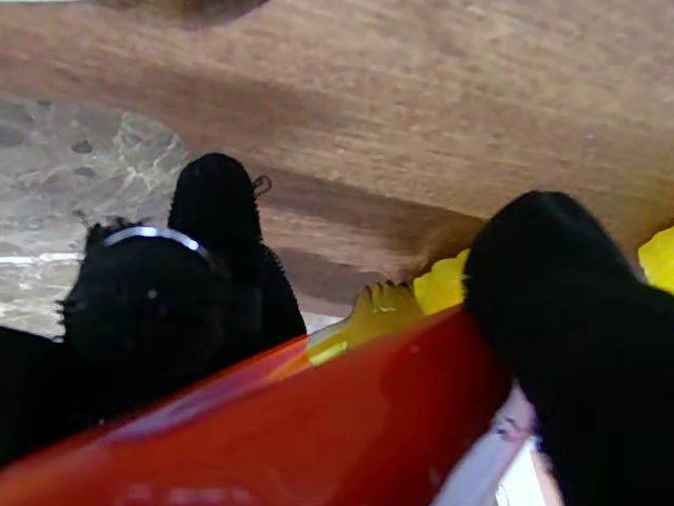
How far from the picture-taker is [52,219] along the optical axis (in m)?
0.187

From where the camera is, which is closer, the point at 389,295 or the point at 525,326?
the point at 525,326

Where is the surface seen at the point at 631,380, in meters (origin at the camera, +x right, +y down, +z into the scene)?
(0.029, 0.013, 0.066)

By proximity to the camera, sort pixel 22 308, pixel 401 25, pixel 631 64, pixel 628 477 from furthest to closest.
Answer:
pixel 22 308 → pixel 631 64 → pixel 401 25 → pixel 628 477

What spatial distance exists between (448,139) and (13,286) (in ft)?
0.593

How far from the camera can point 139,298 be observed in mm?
80

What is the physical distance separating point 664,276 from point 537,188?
0.065 meters

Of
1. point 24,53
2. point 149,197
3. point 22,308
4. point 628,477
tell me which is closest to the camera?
point 628,477

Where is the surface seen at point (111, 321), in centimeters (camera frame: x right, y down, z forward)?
(-3.2, 1.0, 7.7)

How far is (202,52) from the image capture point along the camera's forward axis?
128 millimetres

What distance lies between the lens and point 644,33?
0.500 feet

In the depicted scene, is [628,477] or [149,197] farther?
[149,197]

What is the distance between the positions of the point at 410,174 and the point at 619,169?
0.064 metres

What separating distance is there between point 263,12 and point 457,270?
136 millimetres

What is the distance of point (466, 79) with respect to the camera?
15.5 cm

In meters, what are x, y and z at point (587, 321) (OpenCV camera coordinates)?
(0.027, 0.008, 0.072)

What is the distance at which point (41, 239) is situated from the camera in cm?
19.7

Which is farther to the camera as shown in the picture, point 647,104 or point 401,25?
point 647,104

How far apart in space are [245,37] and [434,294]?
5.51 inches

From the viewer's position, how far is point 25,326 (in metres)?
0.253

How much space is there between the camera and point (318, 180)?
18.2 centimetres

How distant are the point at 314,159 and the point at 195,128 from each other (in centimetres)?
3.9

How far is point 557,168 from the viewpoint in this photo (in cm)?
19.6
